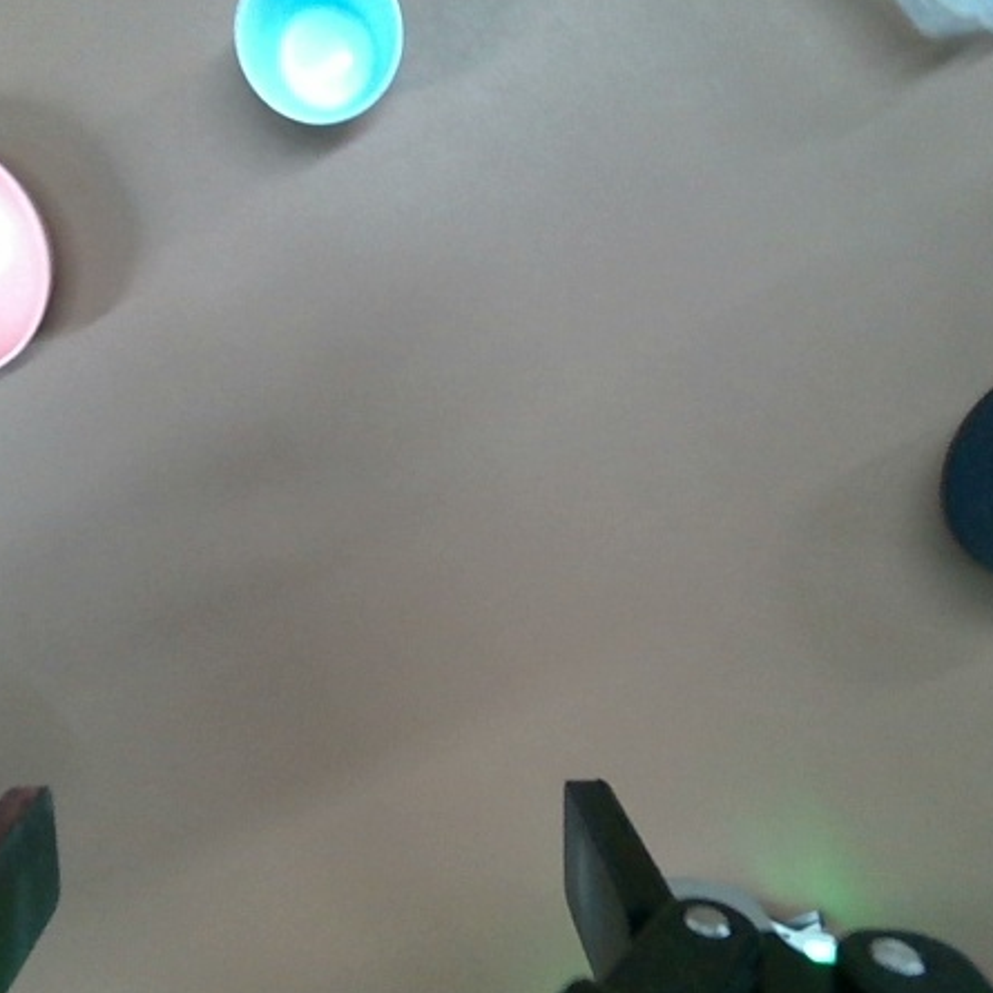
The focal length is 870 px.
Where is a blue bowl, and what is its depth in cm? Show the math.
Pixel: (317, 34)
Edge pixels: (235, 32), (402, 32)
Size in pixels = 402 − 235 = 167 px
True size ≈ 8.2 cm
Depth = focal length × true size / size in pixels = 870 × 8.2 / 167 = 42.7 cm
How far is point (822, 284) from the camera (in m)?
0.513
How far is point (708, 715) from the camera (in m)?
0.608
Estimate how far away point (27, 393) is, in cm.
53.4
